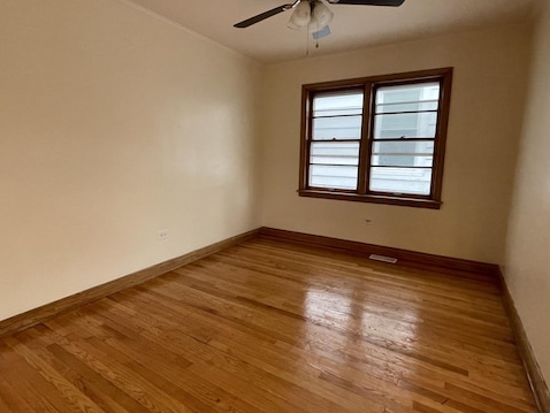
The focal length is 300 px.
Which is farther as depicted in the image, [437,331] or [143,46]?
[143,46]

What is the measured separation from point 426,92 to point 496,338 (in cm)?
263

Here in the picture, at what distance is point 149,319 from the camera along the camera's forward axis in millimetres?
2311

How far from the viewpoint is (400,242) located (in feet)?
12.4

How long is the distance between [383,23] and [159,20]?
2182 mm

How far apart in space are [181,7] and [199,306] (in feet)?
8.67

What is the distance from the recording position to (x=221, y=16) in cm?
281

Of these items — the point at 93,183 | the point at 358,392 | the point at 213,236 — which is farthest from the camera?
the point at 213,236

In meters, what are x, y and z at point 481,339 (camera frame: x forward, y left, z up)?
(2.19, -1.45, -0.93)

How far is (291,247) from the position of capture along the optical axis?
4232 millimetres

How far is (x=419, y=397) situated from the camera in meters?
1.64

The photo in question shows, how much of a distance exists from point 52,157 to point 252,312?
1938 millimetres

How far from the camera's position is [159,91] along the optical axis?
2889 mm

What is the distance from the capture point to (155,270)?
10.2 ft

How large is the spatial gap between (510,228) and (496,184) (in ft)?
1.69

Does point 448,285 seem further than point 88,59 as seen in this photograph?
Yes

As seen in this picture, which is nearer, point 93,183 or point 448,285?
point 93,183

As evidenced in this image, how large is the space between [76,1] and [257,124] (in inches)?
102

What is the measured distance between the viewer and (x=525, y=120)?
2.86m

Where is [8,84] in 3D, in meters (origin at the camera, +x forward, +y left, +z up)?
(1.89, 1.76, 0.80)

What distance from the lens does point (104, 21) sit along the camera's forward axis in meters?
2.37

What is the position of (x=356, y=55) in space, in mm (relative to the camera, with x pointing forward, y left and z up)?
(3737, -1005, 1894)

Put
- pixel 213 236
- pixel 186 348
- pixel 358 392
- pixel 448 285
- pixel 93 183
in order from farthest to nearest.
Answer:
1. pixel 213 236
2. pixel 448 285
3. pixel 93 183
4. pixel 186 348
5. pixel 358 392
